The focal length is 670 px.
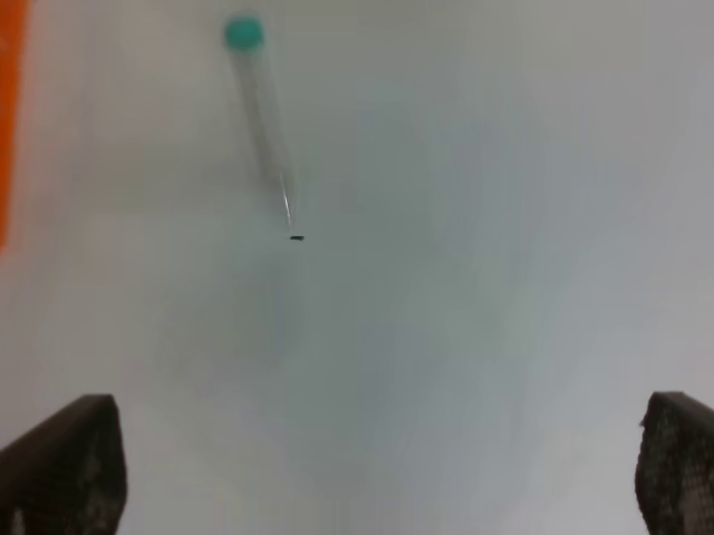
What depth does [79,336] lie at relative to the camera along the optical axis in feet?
1.259

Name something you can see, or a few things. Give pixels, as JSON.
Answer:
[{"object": "orange rack", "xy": [10, 113]}]

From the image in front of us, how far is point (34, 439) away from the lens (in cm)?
9.8

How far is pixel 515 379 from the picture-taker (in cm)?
37.1

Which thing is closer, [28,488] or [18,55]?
[28,488]

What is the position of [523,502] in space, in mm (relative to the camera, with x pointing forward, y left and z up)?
(362, -90, -123)

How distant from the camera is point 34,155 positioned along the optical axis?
401 millimetres

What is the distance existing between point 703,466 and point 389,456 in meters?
0.278

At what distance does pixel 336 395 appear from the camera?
0.373 meters

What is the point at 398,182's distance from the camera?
0.389 metres

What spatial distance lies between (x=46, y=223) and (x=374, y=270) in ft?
0.632

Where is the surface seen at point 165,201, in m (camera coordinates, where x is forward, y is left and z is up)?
(0.393, 0.110, 0.041)

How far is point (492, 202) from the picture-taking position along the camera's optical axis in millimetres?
385

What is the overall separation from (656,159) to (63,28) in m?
0.360

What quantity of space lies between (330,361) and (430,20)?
21.1cm

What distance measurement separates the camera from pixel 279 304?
1.252 feet

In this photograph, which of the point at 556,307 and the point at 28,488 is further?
the point at 556,307
